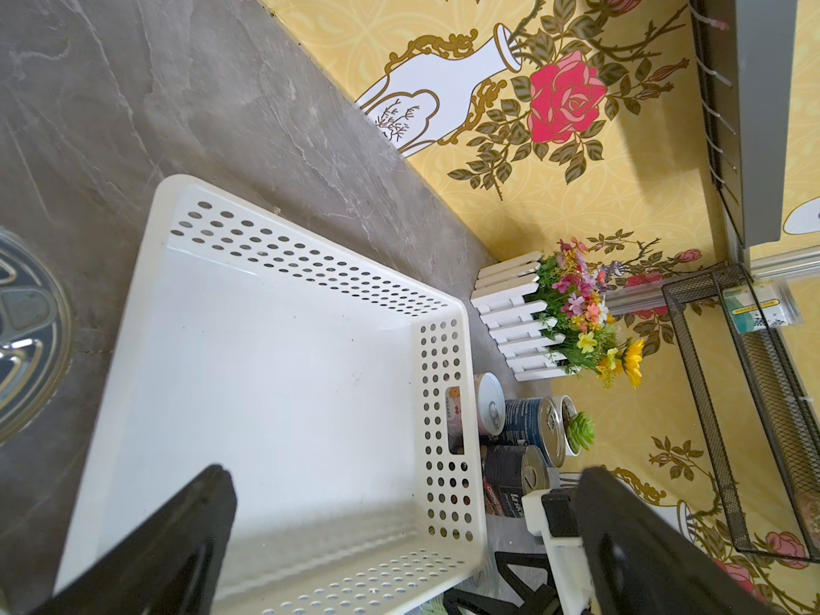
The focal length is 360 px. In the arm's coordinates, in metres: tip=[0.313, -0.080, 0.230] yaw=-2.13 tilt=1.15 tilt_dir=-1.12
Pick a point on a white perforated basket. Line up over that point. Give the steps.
White perforated basket: at (290, 357)
Spot straight below the gripper: (127, 467)
Error right in the picture ≈ 0.108 m
Error up in the picture ≈ 0.083 m
Picture right, in the arm's axes = (cos(yaw), sin(yaw)) = (cos(-2.13), sin(-2.13)) = (-0.531, -0.848)
Picture up, in the arm's axes = (-sin(yaw), cos(yaw)) = (0.848, -0.531)
Move = error right × picture right + error up × picture up = 0.108 × (-0.531, -0.848) + 0.083 × (0.848, -0.531) = (0.013, -0.136) m
Target = tip + move = (0.313, -0.080) + (0.013, -0.136) = (0.326, -0.216) m
Length of the move = √(0.013² + (-0.136)²) = 0.137 m
Lined up before the move (within 0.02 m)? 0.137 ≥ 0.02, so no
